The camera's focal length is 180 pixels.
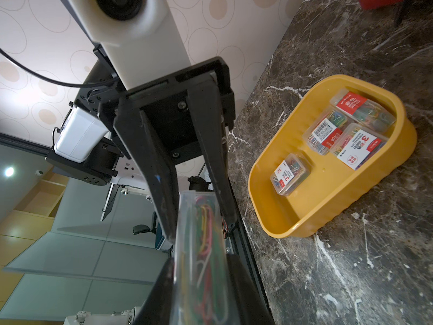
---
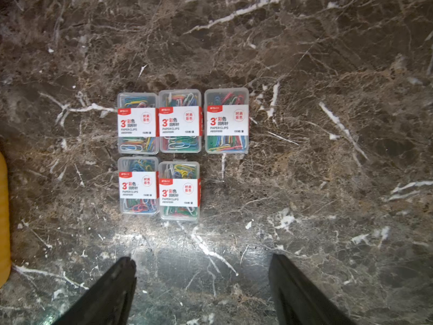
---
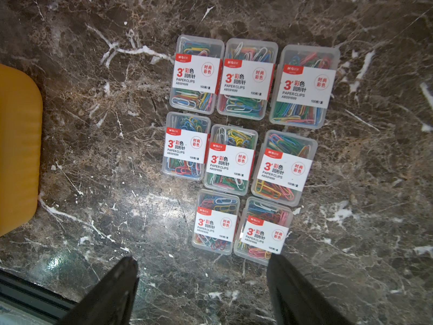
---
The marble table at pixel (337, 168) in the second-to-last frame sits 9.3 inches from the camera.
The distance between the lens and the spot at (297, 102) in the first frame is 17.4 inches.
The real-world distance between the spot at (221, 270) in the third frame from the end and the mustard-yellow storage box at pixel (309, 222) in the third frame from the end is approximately 9.5 inches.
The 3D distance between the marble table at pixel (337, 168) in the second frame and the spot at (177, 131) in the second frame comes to 7.9 inches.
